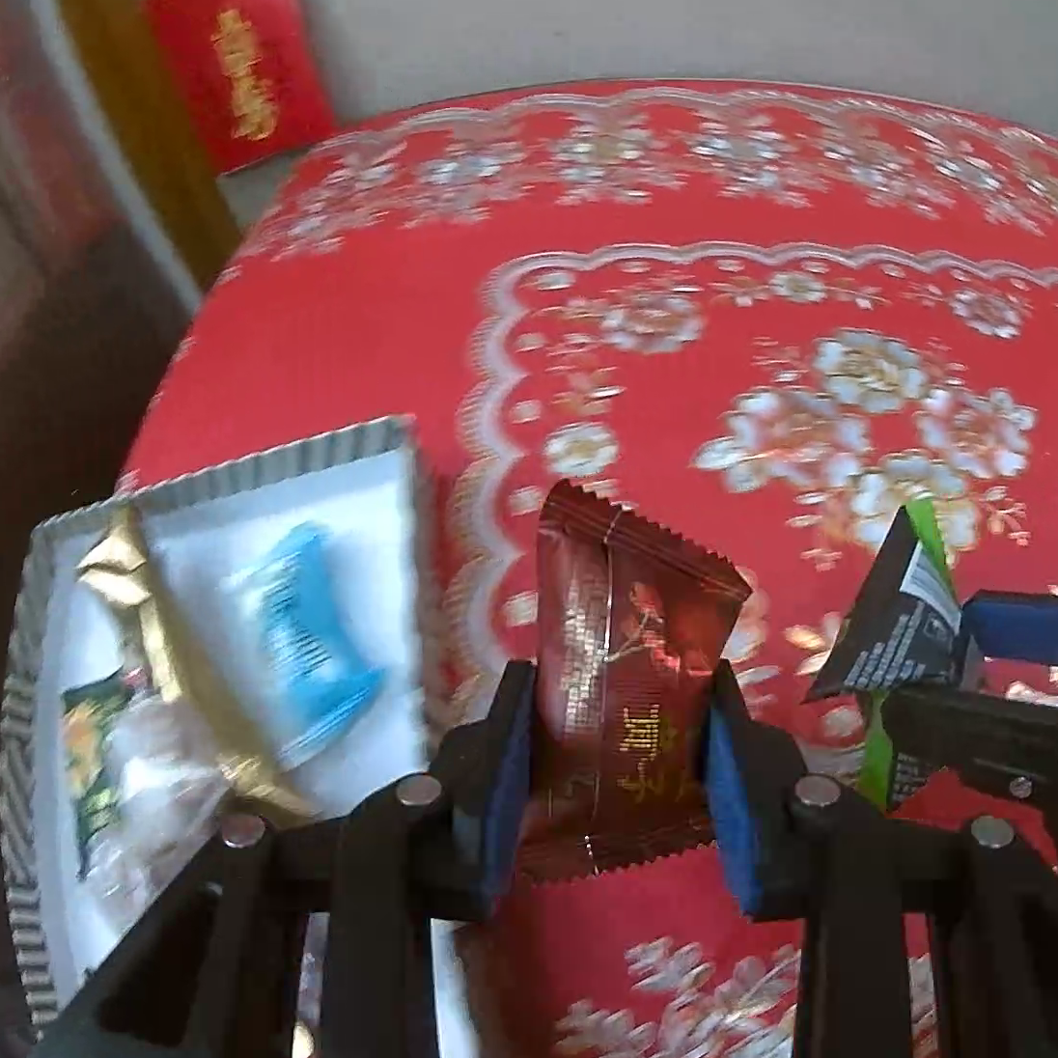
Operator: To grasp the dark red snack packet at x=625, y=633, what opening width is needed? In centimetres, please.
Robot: 3.1 cm
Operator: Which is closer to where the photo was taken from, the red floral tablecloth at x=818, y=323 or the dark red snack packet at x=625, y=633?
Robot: The dark red snack packet
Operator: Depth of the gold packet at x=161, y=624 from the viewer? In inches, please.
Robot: 6.6 in
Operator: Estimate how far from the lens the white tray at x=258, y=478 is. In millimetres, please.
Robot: 209 mm
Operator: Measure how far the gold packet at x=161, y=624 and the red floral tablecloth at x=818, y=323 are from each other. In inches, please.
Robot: 12.5 in
